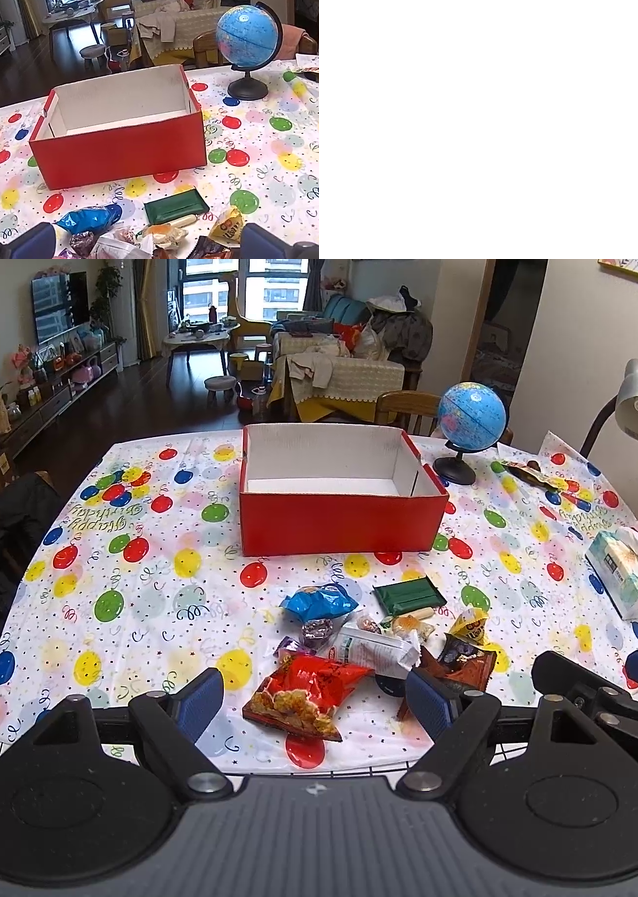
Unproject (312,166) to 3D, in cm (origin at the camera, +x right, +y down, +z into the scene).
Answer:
(25.4, 5.7, 49.2)

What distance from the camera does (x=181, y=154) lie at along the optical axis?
0.512 meters

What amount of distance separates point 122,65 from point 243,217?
7.805 feet

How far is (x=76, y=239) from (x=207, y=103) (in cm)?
42.8

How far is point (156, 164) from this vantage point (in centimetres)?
52.1

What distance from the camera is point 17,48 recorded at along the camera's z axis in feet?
14.448

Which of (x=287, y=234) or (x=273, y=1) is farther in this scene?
(x=273, y=1)

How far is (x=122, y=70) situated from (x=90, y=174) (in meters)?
2.282

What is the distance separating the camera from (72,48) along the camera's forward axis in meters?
3.792

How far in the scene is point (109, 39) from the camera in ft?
11.280

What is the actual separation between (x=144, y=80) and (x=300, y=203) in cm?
39.0

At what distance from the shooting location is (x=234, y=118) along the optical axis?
0.644m

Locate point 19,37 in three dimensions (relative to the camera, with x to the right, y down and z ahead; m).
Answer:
(-2.124, -1.437, 4.479)

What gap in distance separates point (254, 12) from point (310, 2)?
10.397 ft

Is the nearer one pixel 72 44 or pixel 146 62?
pixel 146 62

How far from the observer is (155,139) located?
490 millimetres

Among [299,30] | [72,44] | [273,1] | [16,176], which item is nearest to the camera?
[16,176]

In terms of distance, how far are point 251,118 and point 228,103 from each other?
7.9 centimetres

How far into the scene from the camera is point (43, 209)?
49.5 cm

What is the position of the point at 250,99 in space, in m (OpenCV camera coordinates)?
(0.203, -0.068, 0.699)

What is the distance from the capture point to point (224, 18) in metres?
0.642

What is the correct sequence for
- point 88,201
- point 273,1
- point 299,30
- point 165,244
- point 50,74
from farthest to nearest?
point 50,74 → point 273,1 → point 299,30 → point 88,201 → point 165,244

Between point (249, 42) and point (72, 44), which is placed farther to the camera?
point (72, 44)
